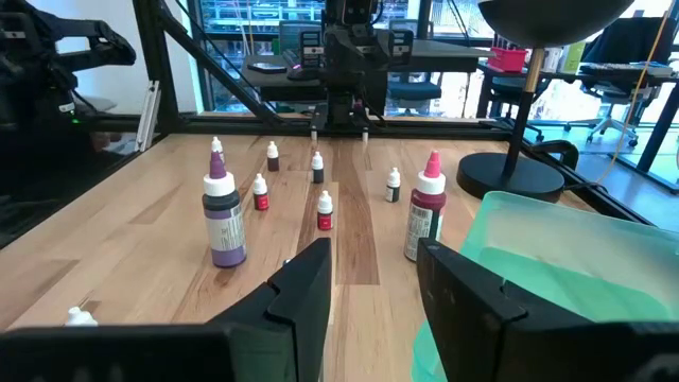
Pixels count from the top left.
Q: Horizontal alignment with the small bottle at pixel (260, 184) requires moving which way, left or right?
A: left
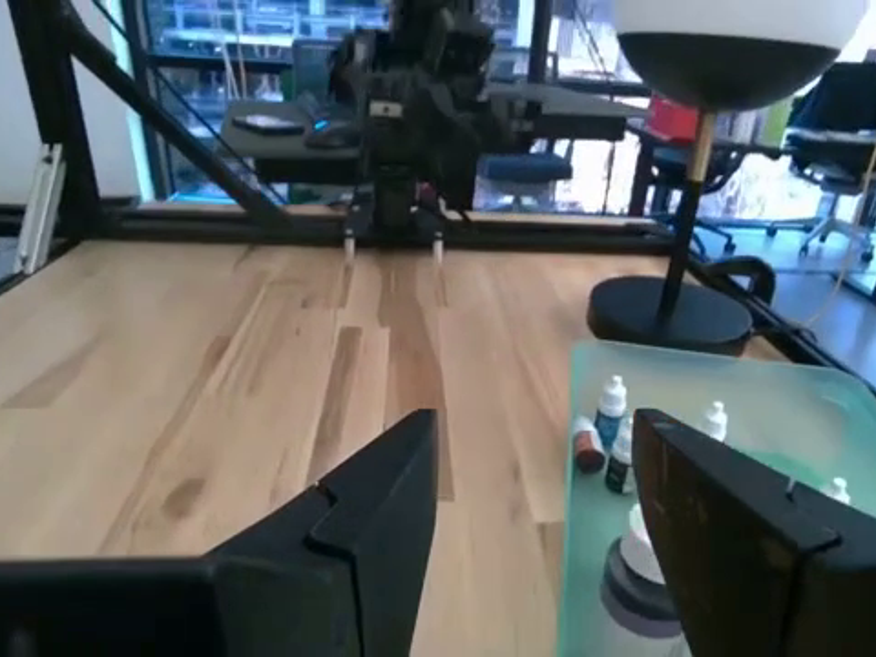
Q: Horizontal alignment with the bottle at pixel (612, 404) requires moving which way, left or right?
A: right
